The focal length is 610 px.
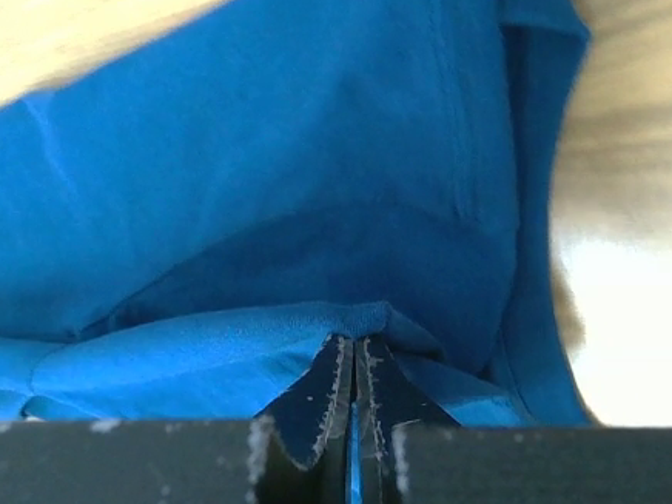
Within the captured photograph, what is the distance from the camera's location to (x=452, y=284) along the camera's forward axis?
0.171 metres

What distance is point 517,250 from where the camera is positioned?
6.49 inches

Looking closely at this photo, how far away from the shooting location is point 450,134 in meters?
0.154

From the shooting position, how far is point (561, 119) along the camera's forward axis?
148 millimetres

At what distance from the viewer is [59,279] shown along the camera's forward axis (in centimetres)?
26.7

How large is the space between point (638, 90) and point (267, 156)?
0.107 meters

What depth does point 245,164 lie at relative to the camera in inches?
7.65

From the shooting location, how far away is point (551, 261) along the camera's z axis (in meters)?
0.168

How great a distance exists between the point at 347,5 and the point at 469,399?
0.113 metres

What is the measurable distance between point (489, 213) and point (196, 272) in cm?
11.4

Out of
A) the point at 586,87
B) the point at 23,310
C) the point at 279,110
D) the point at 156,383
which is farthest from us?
the point at 23,310

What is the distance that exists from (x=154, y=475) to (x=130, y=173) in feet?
0.670

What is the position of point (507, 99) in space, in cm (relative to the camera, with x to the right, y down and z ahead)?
(4.3, -3.8, 14.6)

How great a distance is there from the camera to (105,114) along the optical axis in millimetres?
217

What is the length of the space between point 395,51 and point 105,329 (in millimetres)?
176

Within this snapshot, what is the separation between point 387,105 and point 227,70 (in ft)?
0.187

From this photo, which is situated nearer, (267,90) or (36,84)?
(267,90)

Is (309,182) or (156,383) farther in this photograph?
(156,383)

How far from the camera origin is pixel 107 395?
24.7 centimetres

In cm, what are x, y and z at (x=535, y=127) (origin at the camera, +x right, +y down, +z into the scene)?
(5.1, -3.2, 14.9)

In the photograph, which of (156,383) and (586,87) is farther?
(156,383)

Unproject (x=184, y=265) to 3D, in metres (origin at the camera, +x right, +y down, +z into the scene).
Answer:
(-0.057, 0.005, 0.226)

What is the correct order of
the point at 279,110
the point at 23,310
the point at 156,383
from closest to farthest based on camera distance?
the point at 279,110
the point at 156,383
the point at 23,310
